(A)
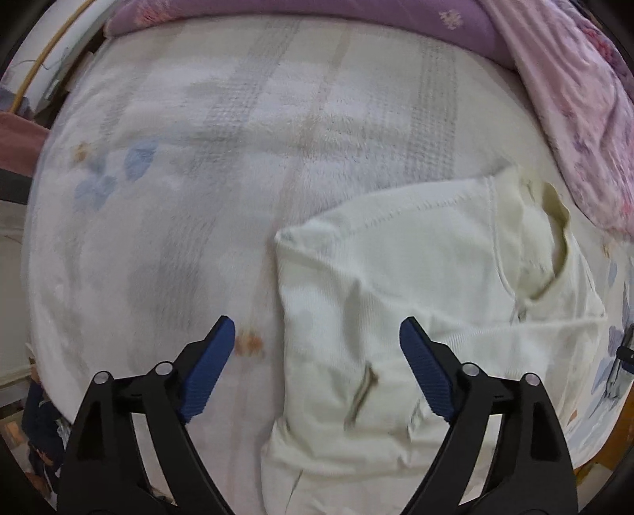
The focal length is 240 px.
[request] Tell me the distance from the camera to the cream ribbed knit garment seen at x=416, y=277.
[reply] about 20.2 centimetres
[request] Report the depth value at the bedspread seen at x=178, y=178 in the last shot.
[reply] about 21.9 centimetres
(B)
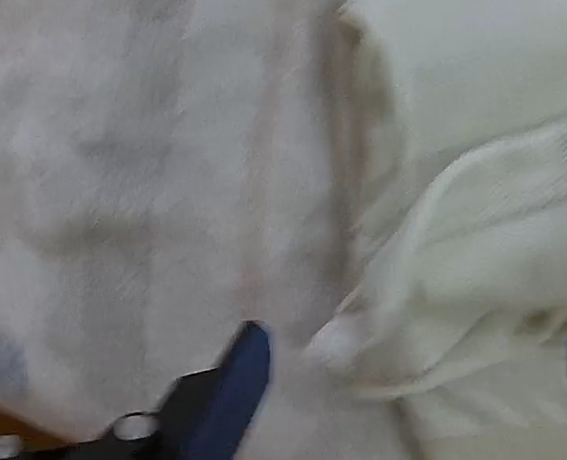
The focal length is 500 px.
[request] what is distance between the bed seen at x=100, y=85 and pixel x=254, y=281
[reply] about 17.4 centimetres
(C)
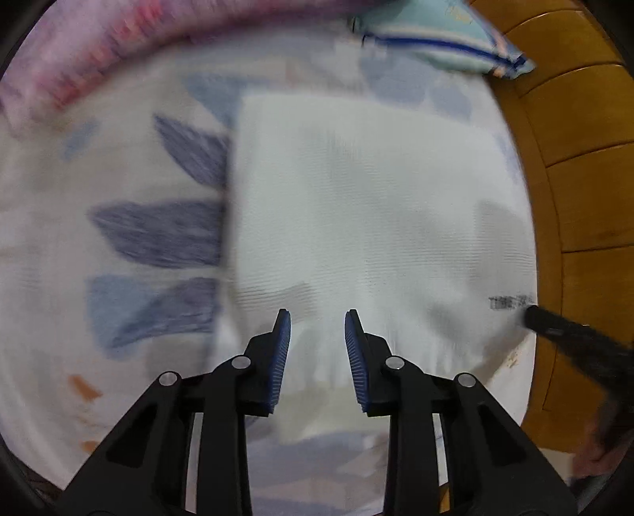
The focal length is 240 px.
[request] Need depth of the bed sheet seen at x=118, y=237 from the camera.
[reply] about 18.2 centimetres
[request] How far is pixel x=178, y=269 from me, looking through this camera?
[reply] about 19.8 centimetres
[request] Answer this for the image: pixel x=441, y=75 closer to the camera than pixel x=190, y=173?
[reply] no
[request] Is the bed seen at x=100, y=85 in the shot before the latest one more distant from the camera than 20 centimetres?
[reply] yes
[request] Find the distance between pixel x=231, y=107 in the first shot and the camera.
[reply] about 21.9 centimetres
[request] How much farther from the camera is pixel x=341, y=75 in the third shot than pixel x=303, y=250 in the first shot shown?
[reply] 5.4 centimetres
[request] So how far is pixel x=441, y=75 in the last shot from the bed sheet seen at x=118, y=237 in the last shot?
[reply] about 52.1 centimetres
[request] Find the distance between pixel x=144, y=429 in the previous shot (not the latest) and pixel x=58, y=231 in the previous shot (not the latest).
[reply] about 27.1 centimetres
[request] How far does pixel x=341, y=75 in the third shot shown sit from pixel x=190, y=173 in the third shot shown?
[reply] about 22.6 centimetres
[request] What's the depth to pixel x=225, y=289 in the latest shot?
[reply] about 20.0 centimetres
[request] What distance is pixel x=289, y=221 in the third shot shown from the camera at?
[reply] about 21.1 centimetres
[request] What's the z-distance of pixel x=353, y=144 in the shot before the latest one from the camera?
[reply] about 24.9 centimetres
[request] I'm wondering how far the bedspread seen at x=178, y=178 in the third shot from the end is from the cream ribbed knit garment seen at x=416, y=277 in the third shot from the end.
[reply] about 25.6 centimetres
